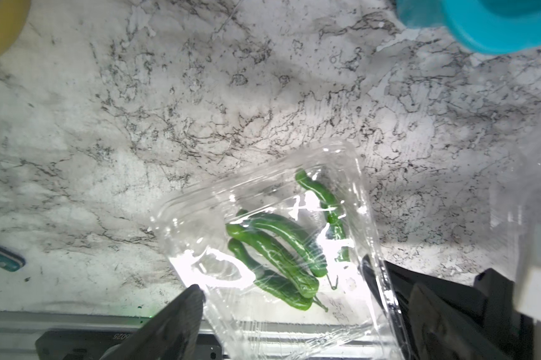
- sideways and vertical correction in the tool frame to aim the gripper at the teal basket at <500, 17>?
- right: 0.084 m; up: 0.103 m
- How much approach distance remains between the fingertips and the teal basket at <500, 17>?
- 0.045 m
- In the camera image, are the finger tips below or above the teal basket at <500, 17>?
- below
